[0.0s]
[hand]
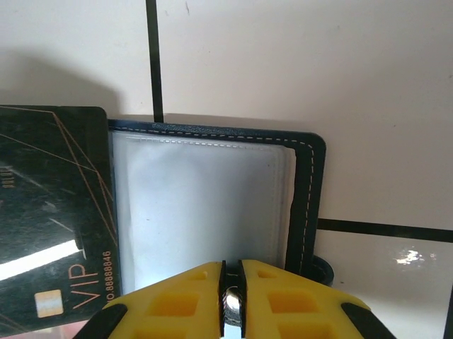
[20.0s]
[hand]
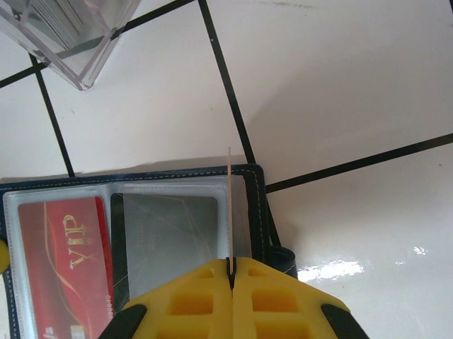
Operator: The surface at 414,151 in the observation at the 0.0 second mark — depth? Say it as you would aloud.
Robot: Three inches
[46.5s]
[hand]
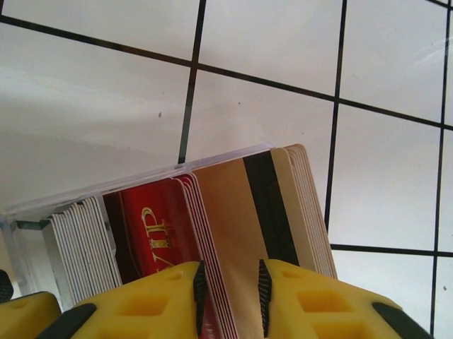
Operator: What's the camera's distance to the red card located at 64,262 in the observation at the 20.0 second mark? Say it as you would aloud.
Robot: Six inches
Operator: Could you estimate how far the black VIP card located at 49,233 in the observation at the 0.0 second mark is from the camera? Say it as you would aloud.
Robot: Four inches
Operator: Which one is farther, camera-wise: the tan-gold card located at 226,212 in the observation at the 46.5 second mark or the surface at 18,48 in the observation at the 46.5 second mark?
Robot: The surface at 18,48 in the observation at the 46.5 second mark
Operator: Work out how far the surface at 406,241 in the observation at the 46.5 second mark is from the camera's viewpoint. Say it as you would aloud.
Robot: Eight inches
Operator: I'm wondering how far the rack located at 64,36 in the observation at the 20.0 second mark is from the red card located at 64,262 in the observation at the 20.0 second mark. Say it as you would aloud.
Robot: Five inches
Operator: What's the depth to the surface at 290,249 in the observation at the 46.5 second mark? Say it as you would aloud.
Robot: Four inches
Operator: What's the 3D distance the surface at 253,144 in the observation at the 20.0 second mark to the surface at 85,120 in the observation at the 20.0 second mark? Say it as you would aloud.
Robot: Four inches
